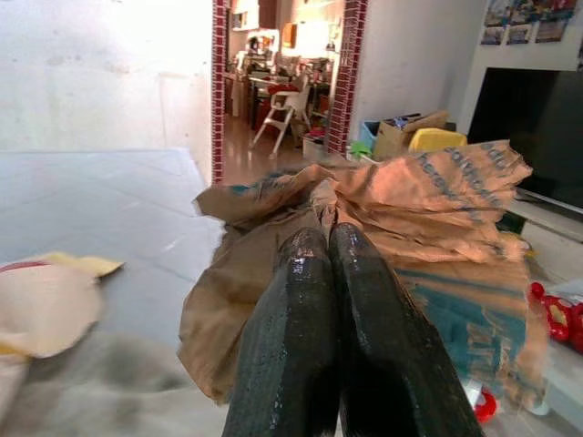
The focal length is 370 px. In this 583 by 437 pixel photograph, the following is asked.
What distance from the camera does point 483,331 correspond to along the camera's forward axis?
110 millimetres

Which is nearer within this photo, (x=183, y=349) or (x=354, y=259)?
(x=354, y=259)

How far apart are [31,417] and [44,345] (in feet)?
0.14

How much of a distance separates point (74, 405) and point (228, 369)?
0.552ft

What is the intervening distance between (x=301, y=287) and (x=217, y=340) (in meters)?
0.05

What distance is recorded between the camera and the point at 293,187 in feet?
0.43

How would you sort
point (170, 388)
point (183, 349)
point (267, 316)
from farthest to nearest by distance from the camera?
point (170, 388), point (183, 349), point (267, 316)

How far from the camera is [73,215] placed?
456 millimetres

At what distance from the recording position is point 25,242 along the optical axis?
1.266ft

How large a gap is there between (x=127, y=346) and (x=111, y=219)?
9.42 inches

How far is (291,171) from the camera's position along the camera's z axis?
0.464 ft

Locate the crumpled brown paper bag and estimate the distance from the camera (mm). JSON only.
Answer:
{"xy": [401, 246], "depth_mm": 125}

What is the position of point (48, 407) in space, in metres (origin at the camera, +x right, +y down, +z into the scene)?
(-0.138, 0.110, 0.210)

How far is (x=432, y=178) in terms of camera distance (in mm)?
127

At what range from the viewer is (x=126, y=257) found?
0.37 meters

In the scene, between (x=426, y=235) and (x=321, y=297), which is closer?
(x=321, y=297)

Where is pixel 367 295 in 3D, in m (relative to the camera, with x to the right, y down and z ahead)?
(0.014, 0.014, 0.066)

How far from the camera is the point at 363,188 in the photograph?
13.0cm
